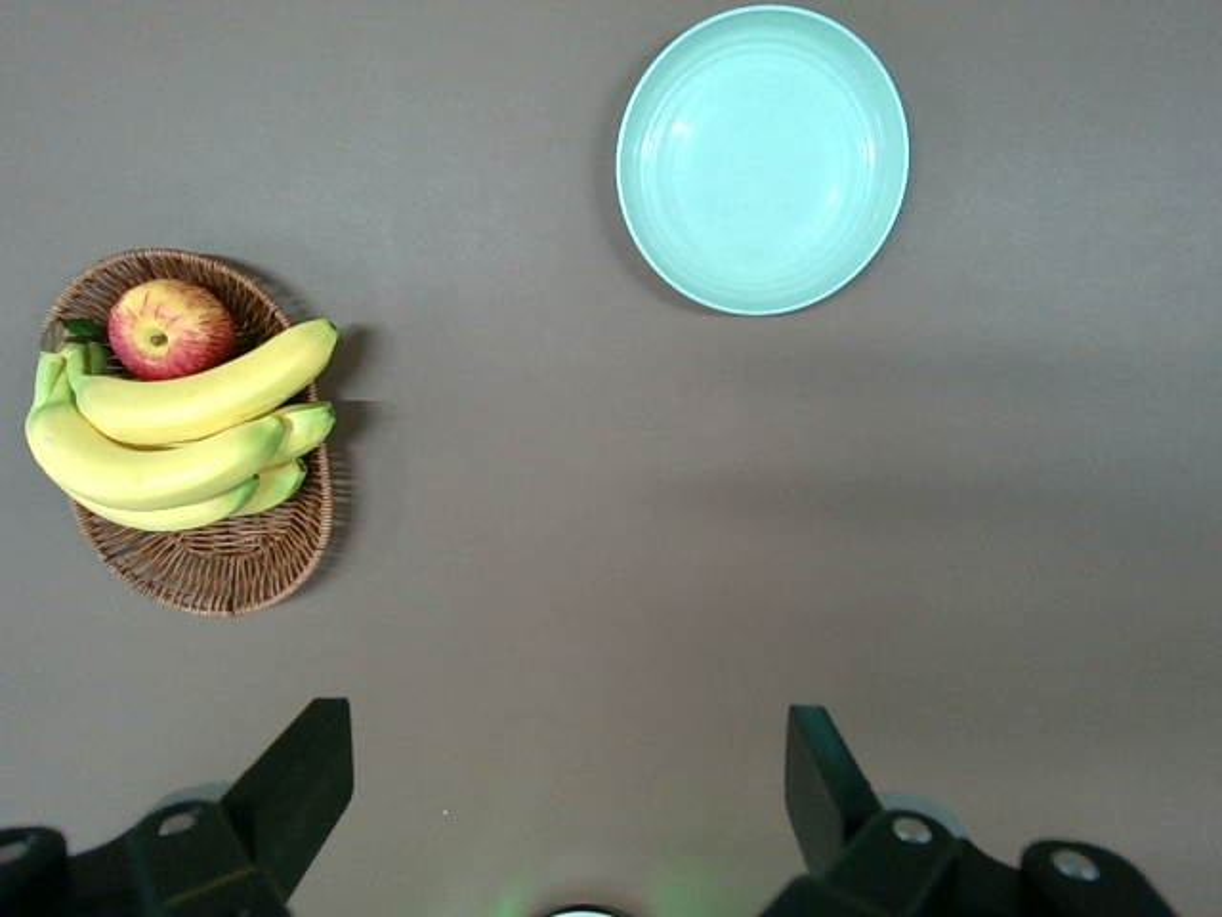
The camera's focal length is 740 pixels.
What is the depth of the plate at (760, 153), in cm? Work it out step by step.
Real span ≈ 19.7 cm
Edges: (617, 160), (907, 160)
Span in the image = 907 - 617 = 290 px
Depth = focal length × real span / span in the image = 740 × 19.7 / 290 = 50.3 cm
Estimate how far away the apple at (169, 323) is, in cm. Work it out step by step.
Real span ≈ 6.5 cm
Edges: (158, 279), (182, 375)
Span in the image = √((182 - 158)² + (375 - 279)²) = 99 px
Depth = focal length × real span / span in the image = 740 × 6.5 / 99 = 48.6 cm
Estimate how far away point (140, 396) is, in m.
0.486
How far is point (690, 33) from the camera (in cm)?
48.1
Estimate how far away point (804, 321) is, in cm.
55.0
